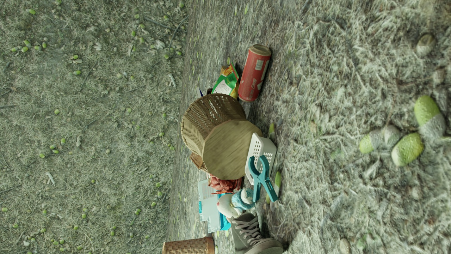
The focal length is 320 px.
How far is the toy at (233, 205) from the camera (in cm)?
100.3
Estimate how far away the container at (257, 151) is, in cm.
88.8
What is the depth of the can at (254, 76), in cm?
97.6
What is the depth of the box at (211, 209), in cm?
126.1
